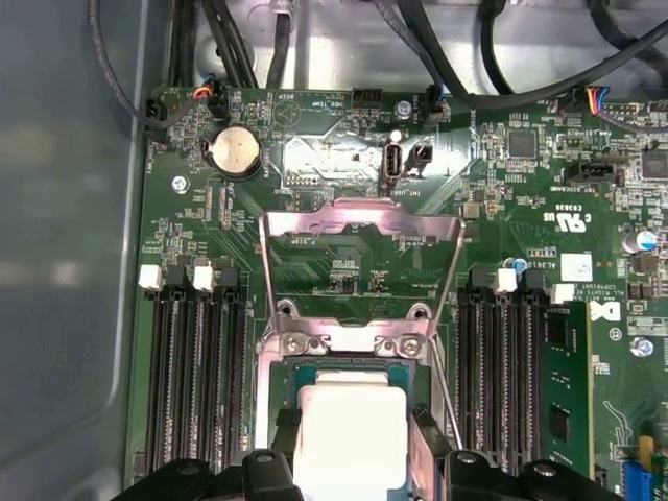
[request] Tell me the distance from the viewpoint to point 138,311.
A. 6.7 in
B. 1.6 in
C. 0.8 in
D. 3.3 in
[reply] A
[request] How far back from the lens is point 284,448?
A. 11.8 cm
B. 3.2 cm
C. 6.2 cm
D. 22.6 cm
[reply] A
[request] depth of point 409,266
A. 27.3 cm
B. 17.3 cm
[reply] B
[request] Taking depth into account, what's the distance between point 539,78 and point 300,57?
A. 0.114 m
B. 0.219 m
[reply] A
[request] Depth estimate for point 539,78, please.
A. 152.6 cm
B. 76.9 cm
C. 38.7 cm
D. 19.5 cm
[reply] D
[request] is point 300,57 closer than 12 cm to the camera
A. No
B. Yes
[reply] A
